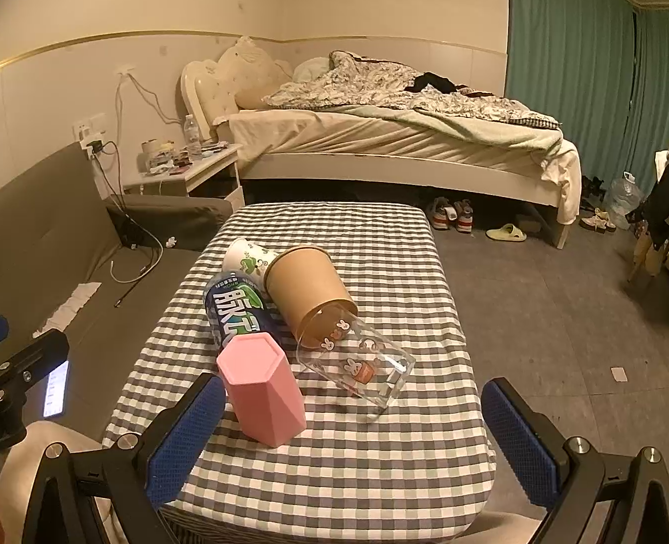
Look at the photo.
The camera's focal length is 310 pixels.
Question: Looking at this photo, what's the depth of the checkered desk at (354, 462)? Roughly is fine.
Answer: Around 0.23 m.

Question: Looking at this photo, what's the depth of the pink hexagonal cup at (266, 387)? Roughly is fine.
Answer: Around 0.20 m.

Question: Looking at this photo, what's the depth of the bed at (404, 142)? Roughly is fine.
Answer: Around 1.33 m.

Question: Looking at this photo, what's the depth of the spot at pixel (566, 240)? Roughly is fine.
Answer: Around 1.49 m.

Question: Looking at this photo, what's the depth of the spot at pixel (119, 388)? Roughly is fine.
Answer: Around 0.50 m.

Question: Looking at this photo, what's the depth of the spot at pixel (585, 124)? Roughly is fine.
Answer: Around 2.05 m.

